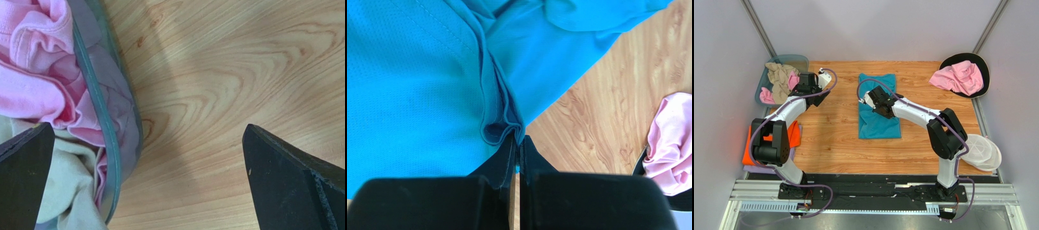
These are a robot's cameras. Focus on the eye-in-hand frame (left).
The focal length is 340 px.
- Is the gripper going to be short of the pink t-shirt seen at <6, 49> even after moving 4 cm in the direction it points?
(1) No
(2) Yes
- 2
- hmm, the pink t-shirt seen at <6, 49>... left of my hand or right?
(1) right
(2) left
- 2
